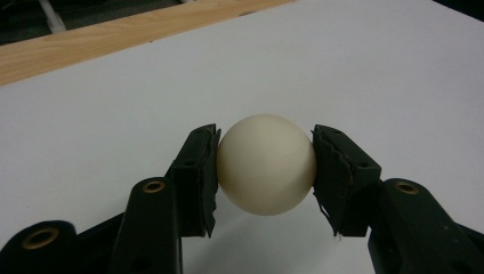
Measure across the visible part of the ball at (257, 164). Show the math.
Physical size ≈ 3.5 cm
Opposite edges: (217, 164), (315, 164)
Size in the image = 315 − 217 = 98 px
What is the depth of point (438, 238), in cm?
5.2
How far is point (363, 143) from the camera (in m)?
0.19
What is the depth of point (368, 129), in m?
0.20
